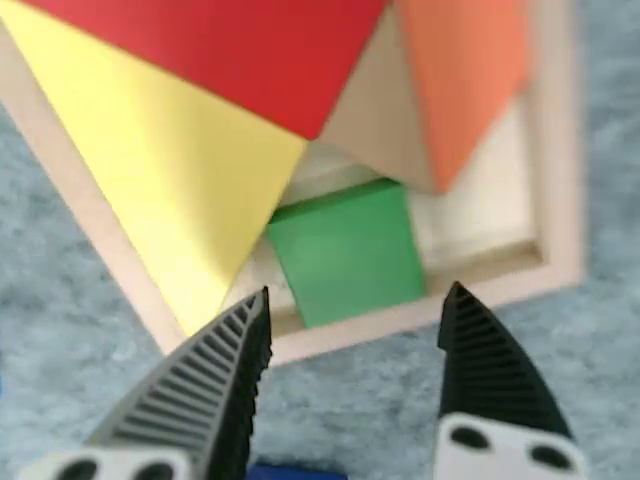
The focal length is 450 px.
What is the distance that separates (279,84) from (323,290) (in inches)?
2.10

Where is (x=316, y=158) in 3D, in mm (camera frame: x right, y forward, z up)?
(2, 105, 18)

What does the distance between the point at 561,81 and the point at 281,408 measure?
12.9 cm

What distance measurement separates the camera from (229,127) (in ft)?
0.293

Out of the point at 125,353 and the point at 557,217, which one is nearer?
the point at 557,217

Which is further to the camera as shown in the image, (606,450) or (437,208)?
(606,450)

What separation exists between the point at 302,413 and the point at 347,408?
0.016 m

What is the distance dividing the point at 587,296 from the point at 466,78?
2.91 inches

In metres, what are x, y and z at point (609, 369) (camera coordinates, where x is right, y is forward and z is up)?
(0.095, 0.145, -0.043)

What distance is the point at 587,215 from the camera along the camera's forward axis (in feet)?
0.353

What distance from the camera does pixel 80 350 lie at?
0.148m

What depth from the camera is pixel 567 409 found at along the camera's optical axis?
15.9 centimetres

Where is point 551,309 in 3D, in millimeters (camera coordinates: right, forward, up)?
(67, 127, -21)

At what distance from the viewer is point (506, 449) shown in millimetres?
69

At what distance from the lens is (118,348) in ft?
0.482

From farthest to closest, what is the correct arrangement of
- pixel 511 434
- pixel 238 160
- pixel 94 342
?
pixel 94 342, pixel 238 160, pixel 511 434

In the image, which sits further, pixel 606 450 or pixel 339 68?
pixel 606 450

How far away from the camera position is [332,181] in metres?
0.108

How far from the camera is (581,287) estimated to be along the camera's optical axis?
4.78 inches

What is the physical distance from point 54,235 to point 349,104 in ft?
0.294

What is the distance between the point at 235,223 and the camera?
0.100m

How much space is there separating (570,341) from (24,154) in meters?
0.158

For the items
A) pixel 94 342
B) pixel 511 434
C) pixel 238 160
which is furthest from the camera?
pixel 94 342
